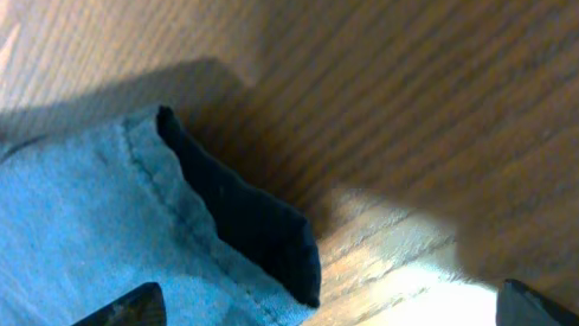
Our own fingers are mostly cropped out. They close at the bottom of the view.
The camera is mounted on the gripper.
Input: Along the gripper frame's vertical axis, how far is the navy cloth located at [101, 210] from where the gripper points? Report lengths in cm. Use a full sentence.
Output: From the hand camera's perspective, the navy cloth located at [101, 210] is offset from the gripper centerline by 0.6 cm up.
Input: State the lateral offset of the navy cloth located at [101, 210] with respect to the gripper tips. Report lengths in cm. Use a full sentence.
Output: I need to move sideways to line up with the navy cloth located at [101, 210], and the move is 7.7 cm left.
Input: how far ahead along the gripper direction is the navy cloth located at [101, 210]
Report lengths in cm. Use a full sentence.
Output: The remaining forward travel before the fingers are even with the navy cloth located at [101, 210] is 4.0 cm.
